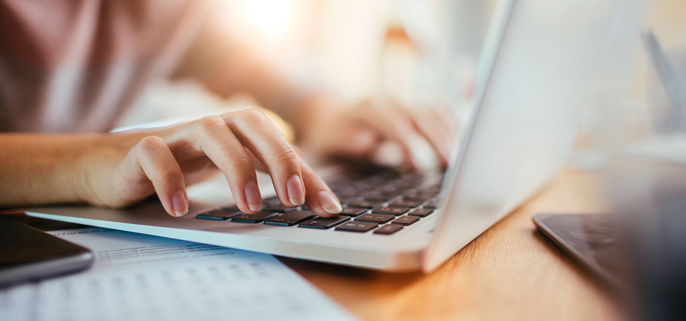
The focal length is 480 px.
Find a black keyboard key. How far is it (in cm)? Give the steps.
Position in the image: (289, 218)
Opposite edges: (264, 223), (313, 213)
Size in the image = sqrt((313 - 264)^2 + (223 - 213)^2) = 50 px
True size ≈ 2.3 cm
Depth = focal length * true size / size in the image = 480 * 2.3 / 50 = 22.1 cm
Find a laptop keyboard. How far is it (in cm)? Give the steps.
Position in the image: (358, 203)
Opposite edges: (197, 218), (438, 195)
Size in the image = sqrt((438 - 197)^2 + (218 - 195)^2) = 242 px
True size ≈ 12.9 cm
Depth = focal length * true size / size in the image = 480 * 12.9 / 242 = 25.6 cm
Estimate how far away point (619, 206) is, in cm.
14.1
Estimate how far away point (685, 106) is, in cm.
15.3
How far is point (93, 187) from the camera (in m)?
0.27
